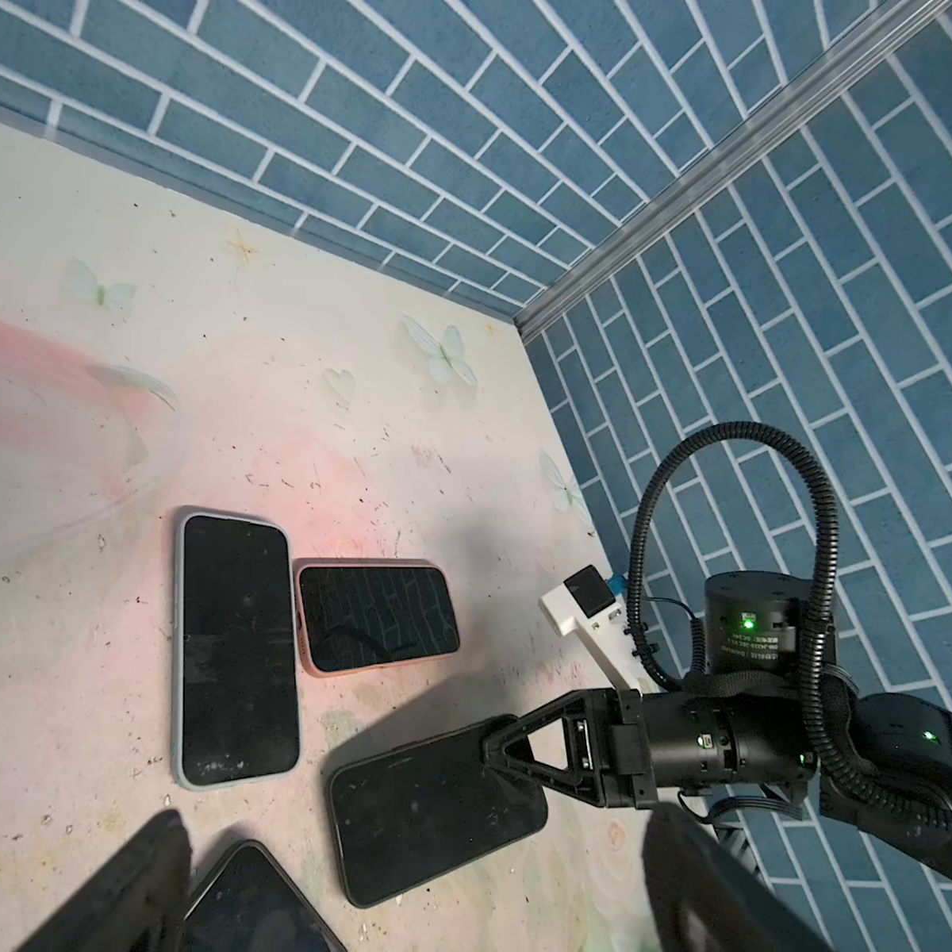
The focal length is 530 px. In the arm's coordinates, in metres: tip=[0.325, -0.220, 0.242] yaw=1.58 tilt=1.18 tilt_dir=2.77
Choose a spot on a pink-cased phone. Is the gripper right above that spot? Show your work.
Pink-cased phone: at (373, 606)
Spot straight below the gripper: (65, 867)
Error right in the image ≈ 0.155 m
Error up in the image ≈ 0.156 m
Image right, in the arm's axes = (cos(yaw), sin(yaw)) = (cos(1.58), sin(1.58)) = (-0.009, 1.000)
Image up, in the arm's axes = (-sin(yaw), cos(yaw)) = (-1.000, -0.009)
Move = error right × image right + error up × image up = 0.155 × (-0.009, 1.000) + 0.156 × (-1.000, -0.009) = (-0.157, 0.154) m
Goal = tip + move = (0.325, -0.220) + (-0.157, 0.154) = (0.168, -0.066) m
Length of the move = √((-0.157)² + 0.154²) = 0.220 m
Lined up (within 0.02 m)? 0.220 ≥ 0.02, so no
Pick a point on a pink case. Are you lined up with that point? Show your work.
Pink case: at (304, 563)
Spot straight below the gripper: (65, 867)
Error right in the image ≈ 0.099 m
Error up in the image ≈ 0.173 m
Image right, in the arm's axes = (cos(yaw), sin(yaw)) = (cos(1.58), sin(1.58)) = (-0.009, 1.000)
Image up, in the arm's axes = (-sin(yaw), cos(yaw)) = (-1.000, -0.009)
Move = error right × image right + error up × image up = 0.099 × (-0.009, 1.000) + 0.173 × (-1.000, -0.009) = (-0.174, 0.097) m
Goal = tip + move = (0.325, -0.220) + (-0.174, 0.097) = (0.151, -0.123) m
Length of the move = √((-0.174)² + 0.097²) = 0.199 m
Lined up (within 0.02 m)? 0.199 ≥ 0.02, so no
